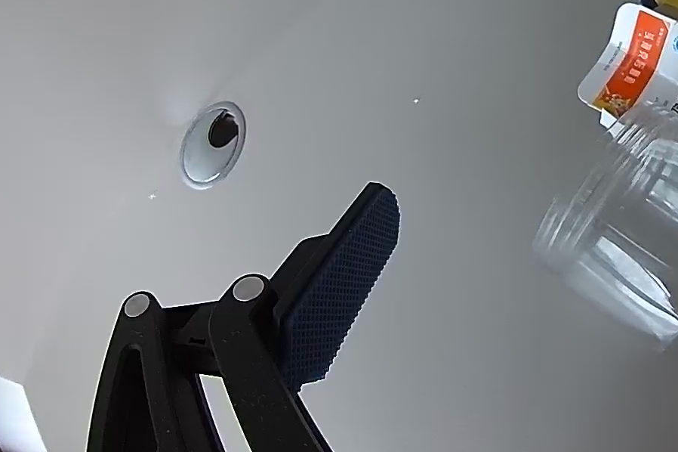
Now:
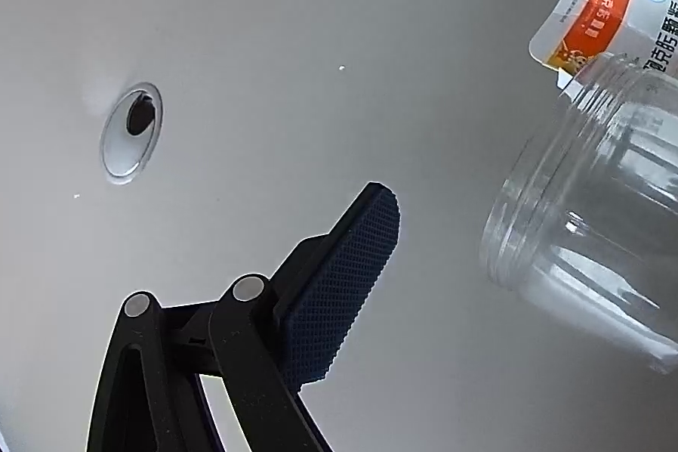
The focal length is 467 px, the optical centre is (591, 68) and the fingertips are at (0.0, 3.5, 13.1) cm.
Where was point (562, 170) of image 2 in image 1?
[602, 188]
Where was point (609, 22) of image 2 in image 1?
[644, 71]
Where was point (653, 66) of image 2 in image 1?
out of view
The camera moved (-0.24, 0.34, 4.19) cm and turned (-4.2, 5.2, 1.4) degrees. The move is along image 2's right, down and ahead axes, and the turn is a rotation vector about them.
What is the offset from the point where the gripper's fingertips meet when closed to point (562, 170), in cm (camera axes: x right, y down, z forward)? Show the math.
Same point in image 1: (602, 188)
Lens distortion: too large to triangulate
Depth by eye ≈ 12.1 cm
Right of the camera = (x - centre x) × depth / focal length = (562 - 591) × 12.1 / 467 = -0.8 cm
Down from the camera = (y - centre y) × depth / focal length = (170 - 68) × 12.1 / 467 = 2.6 cm
Offset = (right, down, depth) - fingertips = (-0.8, 2.6, 12.1) - (0.0, 3.5, 13.1) = (-0.8, -0.9, -1.0) cm
Between the fingers? yes
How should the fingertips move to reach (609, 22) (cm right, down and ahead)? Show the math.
Same point in image 1: (644, 71)
Lens distortion: small
Corrected for the turn = (644, 71) rotated by (4.2, -5.2, -1.4) degrees = (601, 36)
Disparity in y = 36 - 22 = 14 px
Pixels from centre = 36 - 68 = -32 px
Depth = (focal length × move down - pixels from centre × move ahead) / disparity = (467 × 0.34 - (-32) × 4.19) / 14 = (158.78 - (-134.08)) / 14 = 292.86 / 14 = 20.9 cm
Right of the camera = (x - centre x) × depth / focal length = (609 - 591) × 20.9 / 467 = 0.8 cm
Down from the camera = (y - centre y) × depth / focal length = (22 - 68) × 20.9 / 467 = -2.1 cm
Offset = (right, down, depth) - fingertips = (0.8, -2.1, 20.9) - (0.0, 3.5, 13.1) = (0.8, -5.6, 7.8) cm
Between the fingers? no
